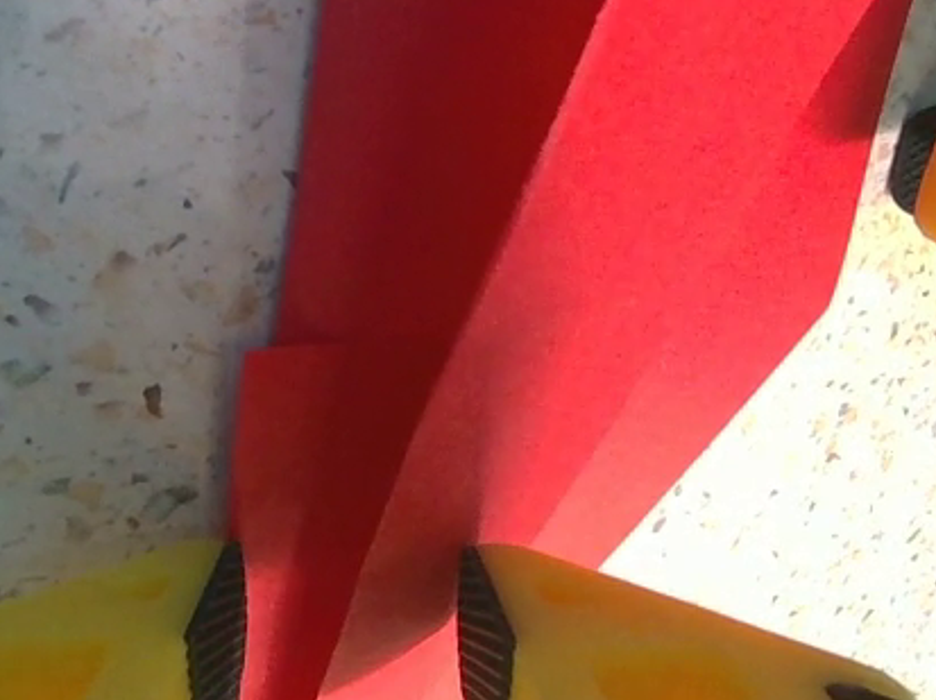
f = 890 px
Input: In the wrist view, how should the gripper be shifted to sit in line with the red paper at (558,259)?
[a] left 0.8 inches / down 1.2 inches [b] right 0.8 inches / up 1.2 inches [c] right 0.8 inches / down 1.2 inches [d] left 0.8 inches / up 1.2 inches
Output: b
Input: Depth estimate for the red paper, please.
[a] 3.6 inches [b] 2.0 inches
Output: a
